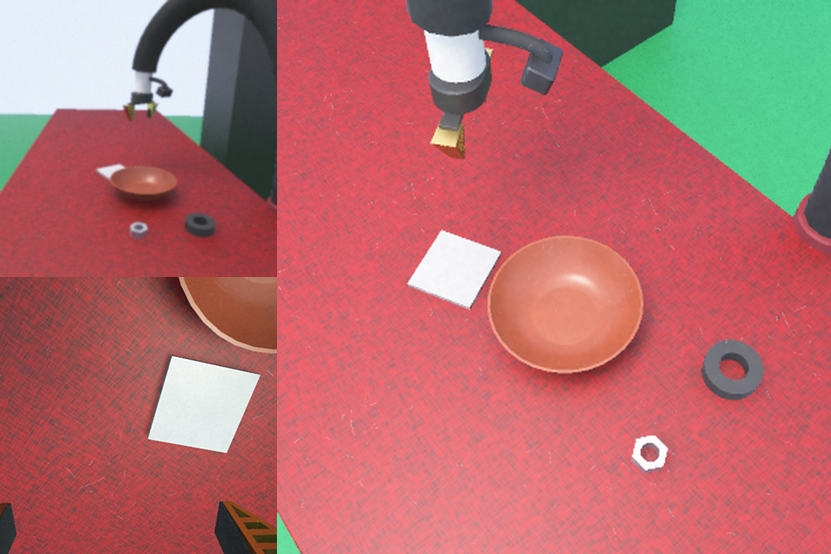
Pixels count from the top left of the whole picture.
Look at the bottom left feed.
Going 3 in along the direction the fingers point: short of the tile still? True or false? True.
Left or right of the gripper: the tile? Right.
